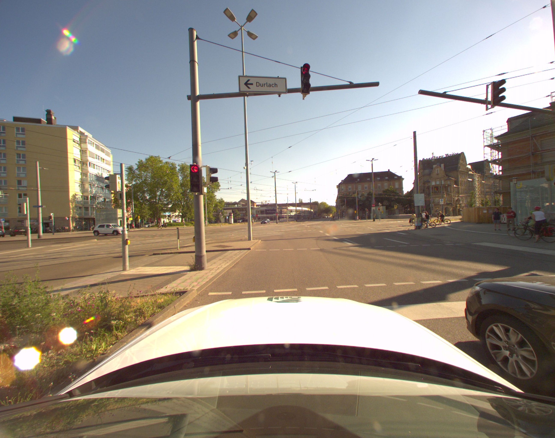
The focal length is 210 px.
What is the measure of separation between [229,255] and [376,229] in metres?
19.1

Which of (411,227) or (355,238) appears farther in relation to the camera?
(411,227)

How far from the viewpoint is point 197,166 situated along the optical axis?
6.00 metres

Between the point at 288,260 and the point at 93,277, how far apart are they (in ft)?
19.9

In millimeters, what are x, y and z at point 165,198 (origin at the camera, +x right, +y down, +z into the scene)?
(-31976, -5308, 57170)

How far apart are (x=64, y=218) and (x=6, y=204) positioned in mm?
9610

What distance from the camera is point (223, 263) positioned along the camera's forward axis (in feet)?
23.5

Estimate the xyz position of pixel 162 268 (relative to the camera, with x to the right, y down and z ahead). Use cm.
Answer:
(-387, 164, 678)

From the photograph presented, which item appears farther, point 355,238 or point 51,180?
point 51,180

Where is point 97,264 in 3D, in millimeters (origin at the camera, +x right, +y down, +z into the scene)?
(-7283, 1806, 8203)

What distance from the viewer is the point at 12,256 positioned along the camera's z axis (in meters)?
11.0

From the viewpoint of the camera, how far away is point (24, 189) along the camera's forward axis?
142ft

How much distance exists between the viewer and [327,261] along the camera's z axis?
7.30m

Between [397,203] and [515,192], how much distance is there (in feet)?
204

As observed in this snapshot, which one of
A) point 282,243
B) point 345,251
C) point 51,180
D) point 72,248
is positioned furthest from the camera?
point 51,180

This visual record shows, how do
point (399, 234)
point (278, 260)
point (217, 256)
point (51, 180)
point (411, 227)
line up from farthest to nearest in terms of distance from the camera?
point (51, 180)
point (411, 227)
point (399, 234)
point (217, 256)
point (278, 260)

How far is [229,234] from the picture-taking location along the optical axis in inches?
856

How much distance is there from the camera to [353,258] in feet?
25.9

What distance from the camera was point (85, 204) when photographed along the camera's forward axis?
49873 mm

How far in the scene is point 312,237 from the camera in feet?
55.0

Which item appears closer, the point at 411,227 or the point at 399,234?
the point at 399,234

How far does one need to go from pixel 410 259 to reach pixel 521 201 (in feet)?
71.0

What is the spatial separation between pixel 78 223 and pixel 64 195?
22.3 feet
